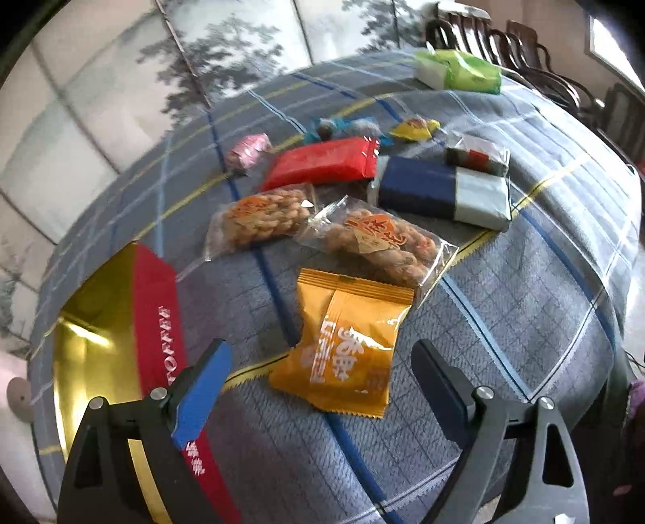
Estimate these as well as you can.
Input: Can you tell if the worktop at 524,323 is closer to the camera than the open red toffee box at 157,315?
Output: Yes
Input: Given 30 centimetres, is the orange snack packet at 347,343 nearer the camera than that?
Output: Yes
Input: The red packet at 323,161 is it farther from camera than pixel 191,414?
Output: Yes
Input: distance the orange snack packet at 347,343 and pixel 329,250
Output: 74 millimetres
